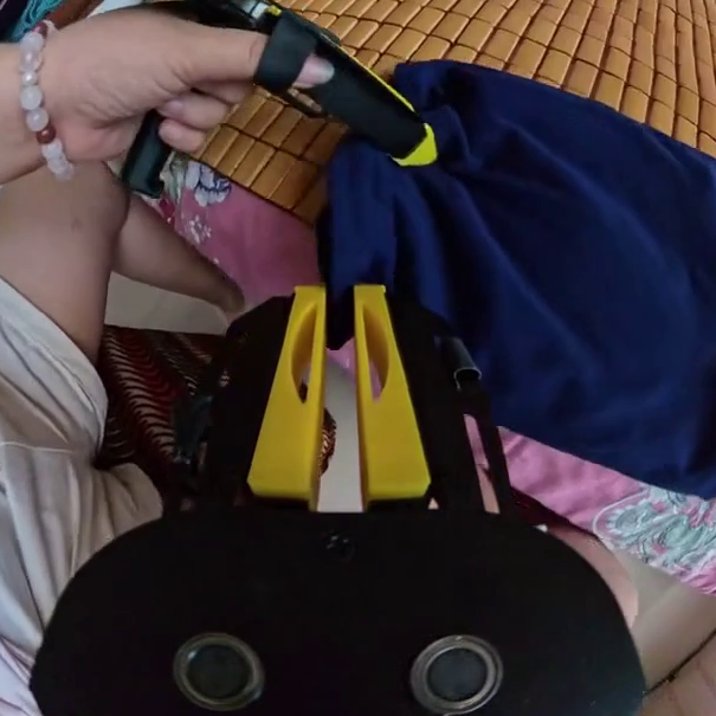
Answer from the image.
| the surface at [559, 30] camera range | 16.8 cm |
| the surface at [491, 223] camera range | 17.4 cm |
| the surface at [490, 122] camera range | 16.1 cm |
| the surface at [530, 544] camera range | 5.1 cm |
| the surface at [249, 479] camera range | 6.5 cm |
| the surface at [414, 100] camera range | 17.4 cm |
